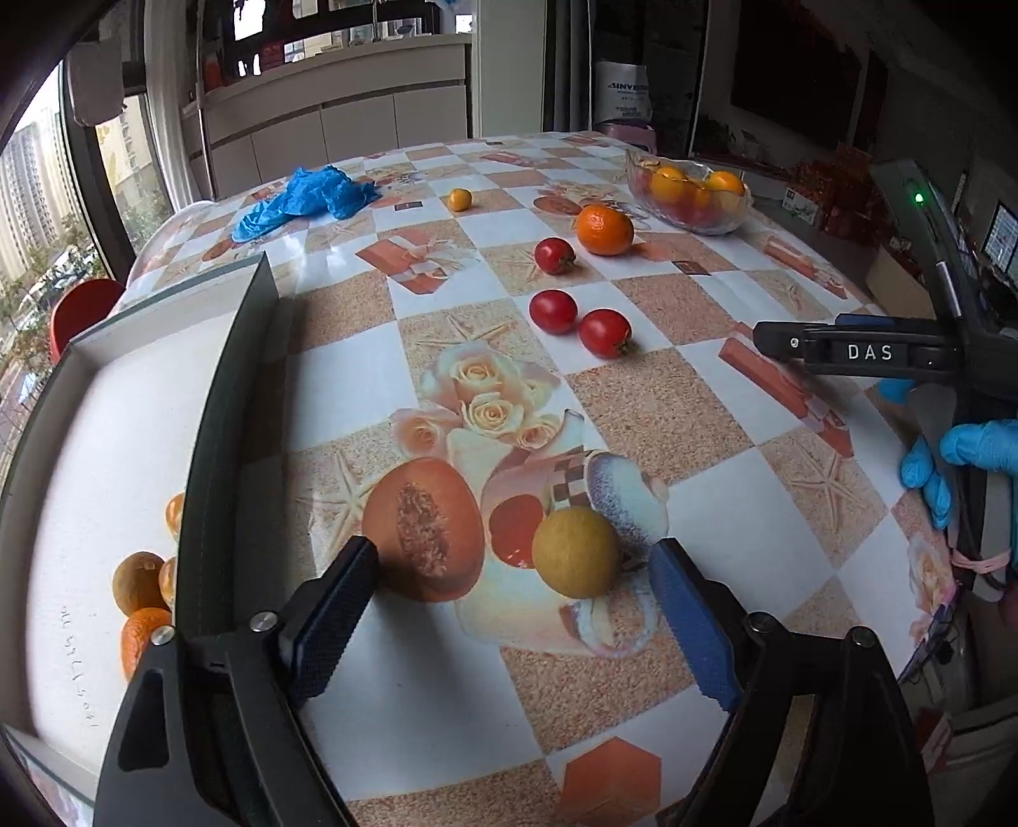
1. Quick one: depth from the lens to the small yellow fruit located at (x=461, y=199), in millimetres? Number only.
282
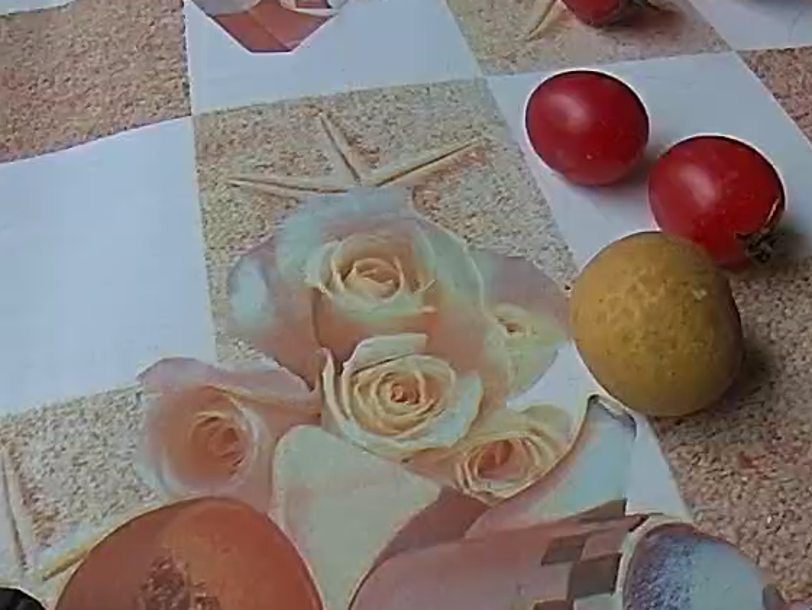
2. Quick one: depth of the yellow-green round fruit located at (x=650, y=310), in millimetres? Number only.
122
